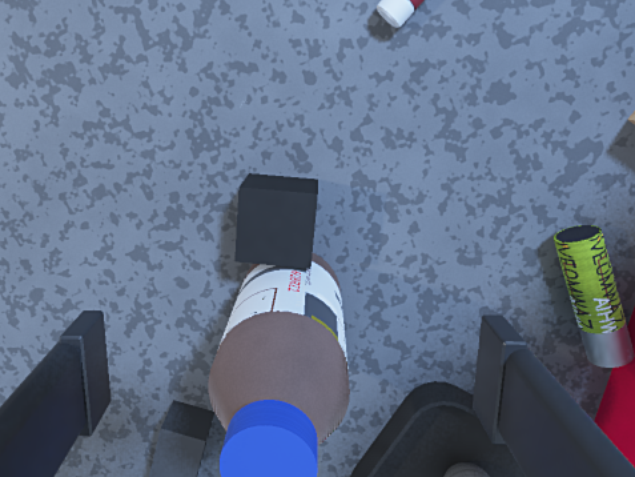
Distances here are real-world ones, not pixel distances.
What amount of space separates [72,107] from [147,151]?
0.044 meters

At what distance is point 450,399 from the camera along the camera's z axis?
11.45 inches

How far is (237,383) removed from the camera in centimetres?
18.3

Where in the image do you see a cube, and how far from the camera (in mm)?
(276,220), 242 mm

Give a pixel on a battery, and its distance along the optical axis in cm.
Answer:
[594, 295], 26.8 cm

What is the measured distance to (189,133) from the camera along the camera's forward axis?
26.6 cm

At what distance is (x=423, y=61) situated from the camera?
256mm

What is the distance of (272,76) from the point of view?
0.257m

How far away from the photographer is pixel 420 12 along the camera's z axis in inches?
9.81

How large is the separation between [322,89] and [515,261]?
0.440 ft

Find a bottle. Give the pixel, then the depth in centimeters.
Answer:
(280, 381), 17.9 centimeters

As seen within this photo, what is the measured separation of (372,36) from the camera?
252 millimetres

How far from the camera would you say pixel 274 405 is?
169 millimetres

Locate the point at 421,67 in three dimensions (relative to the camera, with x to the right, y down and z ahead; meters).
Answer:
(0.050, -0.083, 0.256)

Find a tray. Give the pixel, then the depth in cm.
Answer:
(426, 465), 31.9 cm

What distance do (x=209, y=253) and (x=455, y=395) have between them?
153mm

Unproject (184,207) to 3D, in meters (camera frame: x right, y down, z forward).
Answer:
(-0.071, -0.017, 0.277)

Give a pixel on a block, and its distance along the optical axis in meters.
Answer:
(176, 465), 0.294 meters
